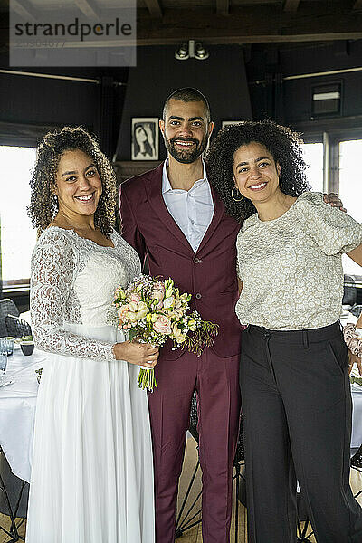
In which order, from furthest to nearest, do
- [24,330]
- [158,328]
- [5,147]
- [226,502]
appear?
[5,147] → [24,330] → [226,502] → [158,328]

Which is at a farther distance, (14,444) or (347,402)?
(14,444)

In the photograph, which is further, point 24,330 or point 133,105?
point 133,105

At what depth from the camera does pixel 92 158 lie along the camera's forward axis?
7.94 feet

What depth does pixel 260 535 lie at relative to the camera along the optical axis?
93.9 inches

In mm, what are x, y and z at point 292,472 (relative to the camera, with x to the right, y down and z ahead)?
(454, 819, 2422)

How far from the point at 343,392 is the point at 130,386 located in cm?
84

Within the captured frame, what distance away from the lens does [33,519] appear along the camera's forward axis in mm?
2297

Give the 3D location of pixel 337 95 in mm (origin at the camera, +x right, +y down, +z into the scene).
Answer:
(1890, -2131, 7211)

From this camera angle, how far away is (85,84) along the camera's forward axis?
7758 millimetres

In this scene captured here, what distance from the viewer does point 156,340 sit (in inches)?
86.5

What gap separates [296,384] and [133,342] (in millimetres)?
626

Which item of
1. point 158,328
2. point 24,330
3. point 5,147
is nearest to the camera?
point 158,328

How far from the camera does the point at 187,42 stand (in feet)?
21.7

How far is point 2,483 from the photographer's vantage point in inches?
119

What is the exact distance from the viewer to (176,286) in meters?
2.53

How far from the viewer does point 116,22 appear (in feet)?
21.1

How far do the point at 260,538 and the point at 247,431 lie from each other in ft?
1.45

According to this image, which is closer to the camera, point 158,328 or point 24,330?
point 158,328

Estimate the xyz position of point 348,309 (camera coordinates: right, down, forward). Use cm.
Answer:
(169, 39, 598)

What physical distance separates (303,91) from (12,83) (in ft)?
11.8

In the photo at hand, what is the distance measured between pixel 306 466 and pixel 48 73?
6.57 meters

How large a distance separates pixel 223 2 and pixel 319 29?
1051 millimetres
